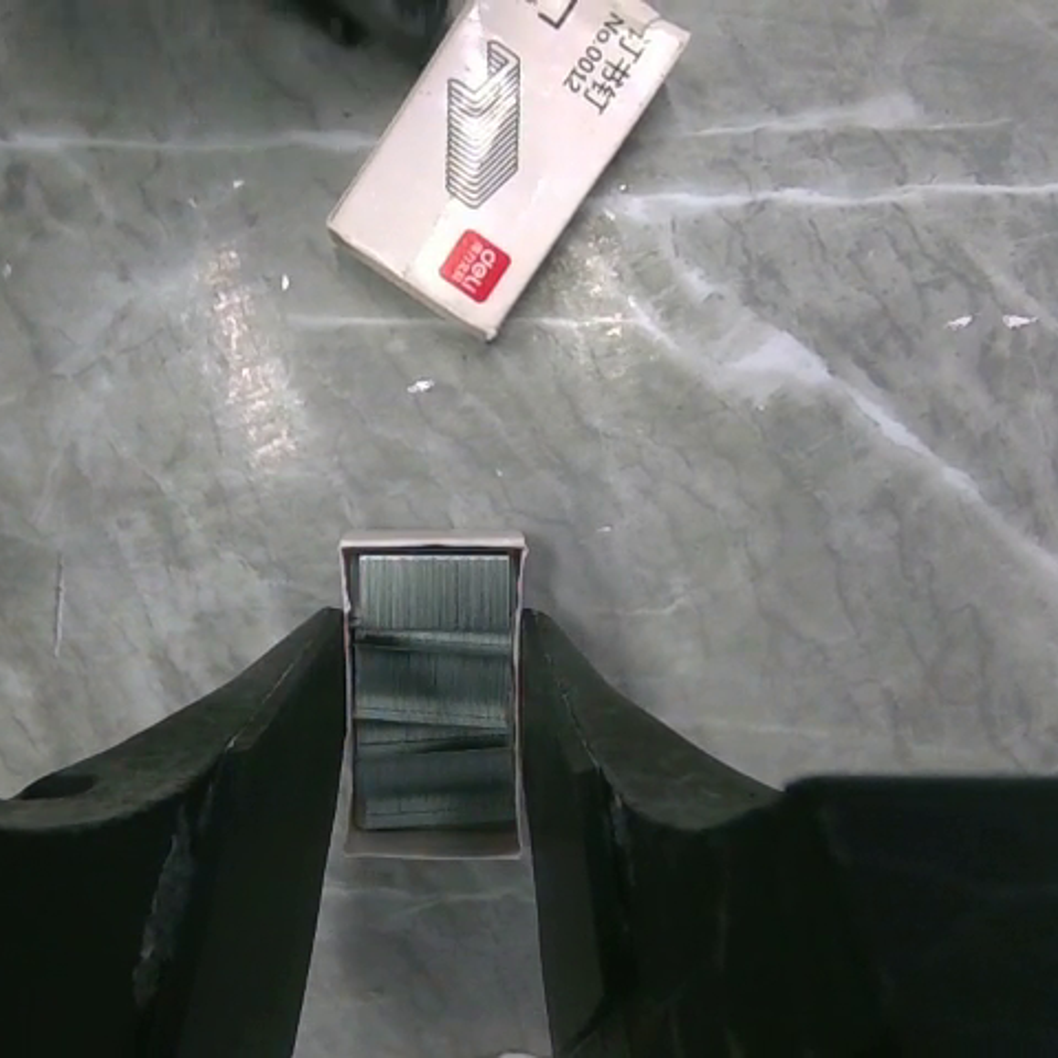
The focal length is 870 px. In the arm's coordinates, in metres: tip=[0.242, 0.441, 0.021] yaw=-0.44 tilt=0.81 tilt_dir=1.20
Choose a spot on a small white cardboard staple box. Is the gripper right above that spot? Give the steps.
Small white cardboard staple box: pixel (364, 843)
Going straight down, the gripper lands at: (430, 631)
Error right in the picture ≈ -0.013 m
Error up in the picture ≈ -0.039 m
Picture right, in the arm's axes = (cos(yaw), sin(yaw)) = (cos(-0.44), sin(-0.44)) = (0.905, -0.426)
Picture up, in the arm's axes = (-sin(yaw), cos(yaw)) = (0.426, 0.905)
Move = error right × picture right + error up × picture up = -0.013 × (0.905, -0.426) + (-0.039) × (0.426, 0.905) = (-0.028, -0.030) m
Goal = tip + move = (0.242, 0.441) + (-0.028, -0.030) = (0.214, 0.411) m
Length of the move = √((-0.028)² + (-0.030)²) = 0.041 m
Lined up (within 0.02 m)? 0.041 ≥ 0.02, so no
